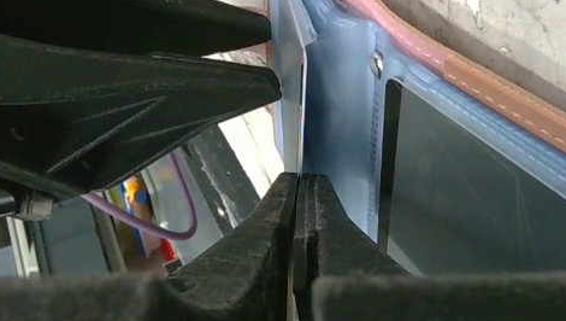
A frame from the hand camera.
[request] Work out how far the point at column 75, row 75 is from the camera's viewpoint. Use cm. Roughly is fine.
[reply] 15 centimeters.
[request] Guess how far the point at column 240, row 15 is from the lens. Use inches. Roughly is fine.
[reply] 7 inches.
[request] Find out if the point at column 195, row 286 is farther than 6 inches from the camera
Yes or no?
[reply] No.
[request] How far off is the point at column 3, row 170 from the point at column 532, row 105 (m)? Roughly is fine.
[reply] 0.15 meters.
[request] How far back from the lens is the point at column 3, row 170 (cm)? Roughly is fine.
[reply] 17 centimeters.
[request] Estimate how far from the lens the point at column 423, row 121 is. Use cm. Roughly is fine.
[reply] 12 centimeters.
